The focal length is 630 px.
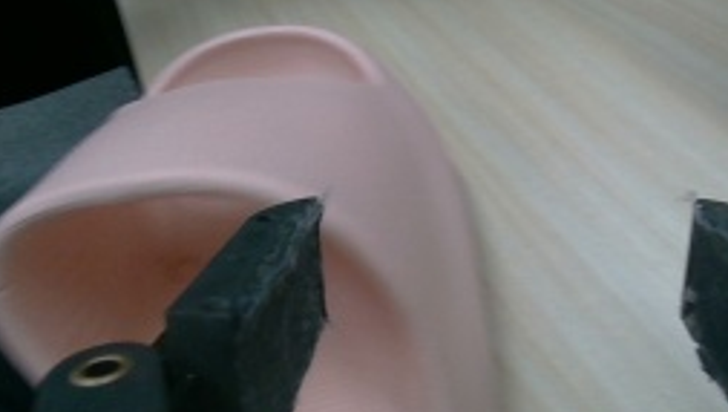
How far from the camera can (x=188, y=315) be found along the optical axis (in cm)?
6.8

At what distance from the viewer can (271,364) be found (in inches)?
3.04

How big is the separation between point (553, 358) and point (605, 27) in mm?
162

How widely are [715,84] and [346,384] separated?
17.4cm

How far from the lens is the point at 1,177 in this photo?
1.176m

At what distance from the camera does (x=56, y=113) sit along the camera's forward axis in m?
1.283

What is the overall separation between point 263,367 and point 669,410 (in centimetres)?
11.8

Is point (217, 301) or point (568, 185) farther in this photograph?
point (568, 185)

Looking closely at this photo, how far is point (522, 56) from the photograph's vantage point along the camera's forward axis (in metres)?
0.259

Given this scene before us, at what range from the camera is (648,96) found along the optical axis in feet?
0.738

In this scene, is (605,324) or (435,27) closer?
(605,324)

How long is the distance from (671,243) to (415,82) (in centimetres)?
12.7

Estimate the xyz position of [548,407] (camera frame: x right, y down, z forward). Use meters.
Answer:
(0.047, 0.052, 0.156)

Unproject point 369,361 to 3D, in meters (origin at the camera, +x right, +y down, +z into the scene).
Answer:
(0.002, 0.039, 0.160)

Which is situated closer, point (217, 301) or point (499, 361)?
point (217, 301)

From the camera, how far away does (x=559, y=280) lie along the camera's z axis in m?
0.180

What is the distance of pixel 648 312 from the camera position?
16.6cm

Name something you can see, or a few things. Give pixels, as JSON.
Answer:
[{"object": "slipper", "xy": [317, 157]}]
